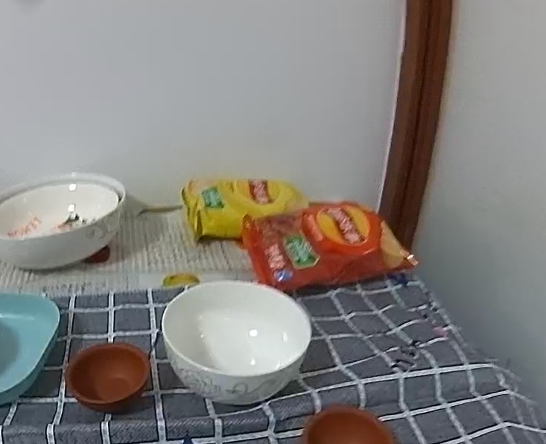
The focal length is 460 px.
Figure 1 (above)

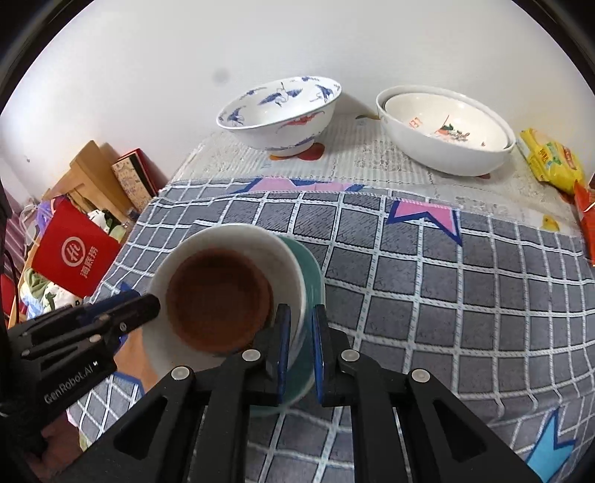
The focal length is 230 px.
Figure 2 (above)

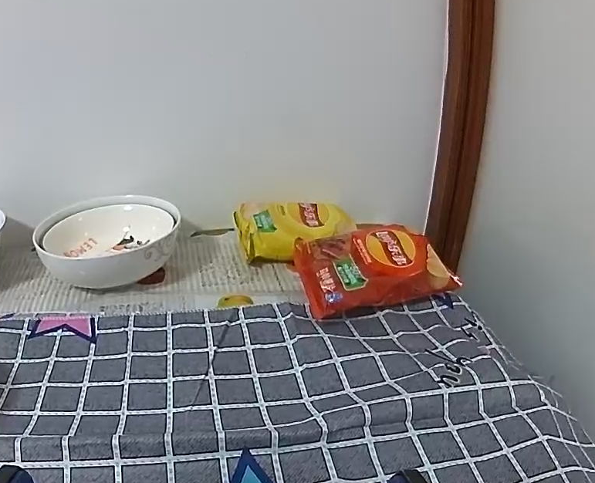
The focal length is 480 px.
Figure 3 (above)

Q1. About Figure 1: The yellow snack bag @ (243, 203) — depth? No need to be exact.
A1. 24 in

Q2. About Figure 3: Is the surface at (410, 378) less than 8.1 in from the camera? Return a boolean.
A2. False

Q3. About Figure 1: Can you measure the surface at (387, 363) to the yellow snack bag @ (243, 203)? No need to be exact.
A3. 12 in

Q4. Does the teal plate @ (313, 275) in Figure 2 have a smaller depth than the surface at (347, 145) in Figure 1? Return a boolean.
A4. True

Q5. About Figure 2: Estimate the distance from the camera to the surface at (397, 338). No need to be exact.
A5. 6 in

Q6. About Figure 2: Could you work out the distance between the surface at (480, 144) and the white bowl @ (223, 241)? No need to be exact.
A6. 14 in

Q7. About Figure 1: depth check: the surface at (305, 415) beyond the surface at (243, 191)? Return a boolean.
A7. False

